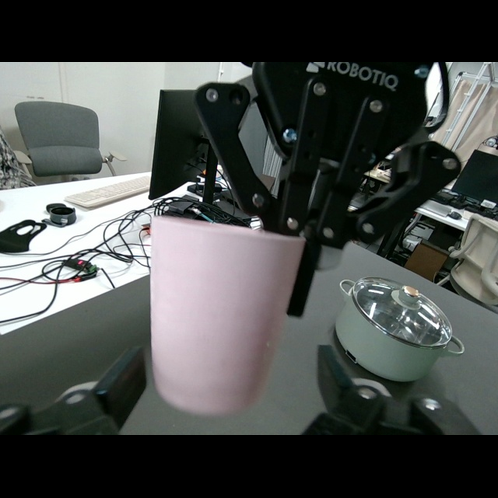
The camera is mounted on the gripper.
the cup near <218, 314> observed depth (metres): 0.115
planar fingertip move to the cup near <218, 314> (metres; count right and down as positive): [-0.002, -0.042]
